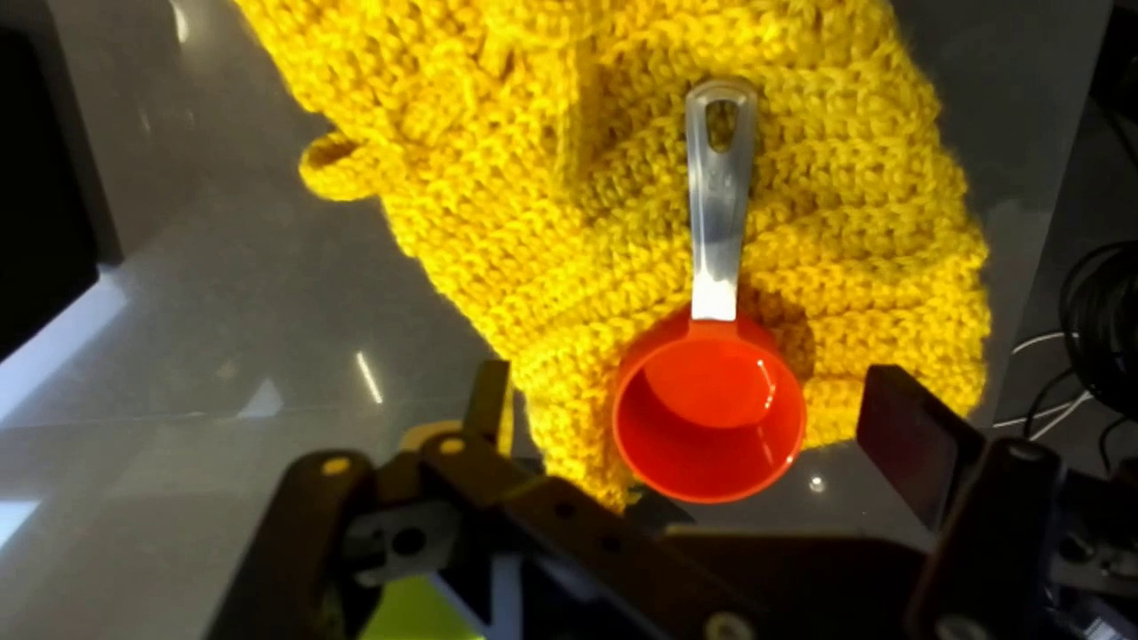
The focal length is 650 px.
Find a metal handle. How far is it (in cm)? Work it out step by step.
Position in the image: (717, 170)
Opposite edges: (721, 79), (721, 320)
Apparent size = 320 - 79 = 241 px
Actual size ≈ 7.0 cm
Depth = focal length × actual size / apparent size = 650 × 7.0 / 241 = 18.9 cm
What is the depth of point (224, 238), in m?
0.254
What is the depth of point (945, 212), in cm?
19.1
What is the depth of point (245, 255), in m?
0.258
